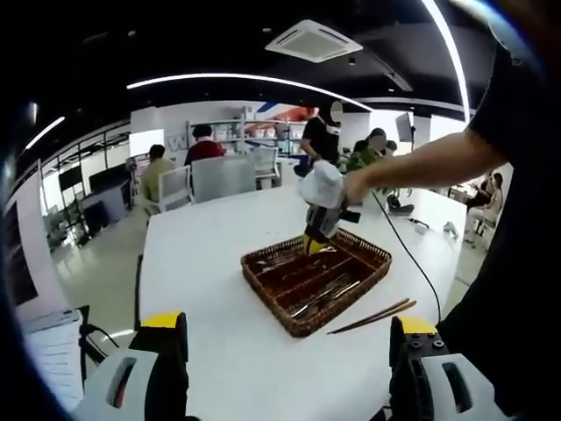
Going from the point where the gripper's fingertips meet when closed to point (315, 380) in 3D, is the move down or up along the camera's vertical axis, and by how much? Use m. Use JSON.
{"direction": "down", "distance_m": 0.203}

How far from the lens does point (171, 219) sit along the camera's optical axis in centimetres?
76.7

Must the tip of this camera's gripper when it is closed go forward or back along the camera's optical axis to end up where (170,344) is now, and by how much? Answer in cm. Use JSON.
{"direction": "back", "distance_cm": 6.4}

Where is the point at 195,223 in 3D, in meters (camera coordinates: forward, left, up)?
(0.739, 0.422, 0.010)

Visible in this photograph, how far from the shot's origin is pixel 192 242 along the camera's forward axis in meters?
0.593

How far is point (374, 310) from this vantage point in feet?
1.158

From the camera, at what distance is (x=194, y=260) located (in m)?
0.498

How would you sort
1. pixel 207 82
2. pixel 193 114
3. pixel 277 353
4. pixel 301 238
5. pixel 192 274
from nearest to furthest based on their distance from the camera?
pixel 277 353
pixel 192 274
pixel 301 238
pixel 207 82
pixel 193 114

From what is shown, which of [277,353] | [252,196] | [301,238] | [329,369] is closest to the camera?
[329,369]

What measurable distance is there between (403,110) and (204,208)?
18.408 ft

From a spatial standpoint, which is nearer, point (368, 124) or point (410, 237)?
point (410, 237)

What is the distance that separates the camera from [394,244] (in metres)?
0.615

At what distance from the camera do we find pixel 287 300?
1.221 ft

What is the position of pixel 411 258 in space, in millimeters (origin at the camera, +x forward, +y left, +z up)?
(530, -415, -113)

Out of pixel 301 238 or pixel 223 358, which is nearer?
pixel 223 358

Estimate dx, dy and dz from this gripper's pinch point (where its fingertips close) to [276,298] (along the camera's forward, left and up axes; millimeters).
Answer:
(235, 26, -100)

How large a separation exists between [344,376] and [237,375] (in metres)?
0.178

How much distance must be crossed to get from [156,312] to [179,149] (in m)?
4.453

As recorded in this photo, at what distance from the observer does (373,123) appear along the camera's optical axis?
452.5 centimetres

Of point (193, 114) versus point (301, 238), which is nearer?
point (301, 238)

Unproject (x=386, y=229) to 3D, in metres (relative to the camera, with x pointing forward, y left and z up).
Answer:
(0.724, -0.412, -0.017)

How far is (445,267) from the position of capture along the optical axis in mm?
469

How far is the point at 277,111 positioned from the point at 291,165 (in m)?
2.556

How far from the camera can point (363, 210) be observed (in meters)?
0.913

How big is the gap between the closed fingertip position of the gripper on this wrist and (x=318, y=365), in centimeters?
23.2

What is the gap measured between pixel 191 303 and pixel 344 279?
0.376 meters

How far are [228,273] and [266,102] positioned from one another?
16.535ft
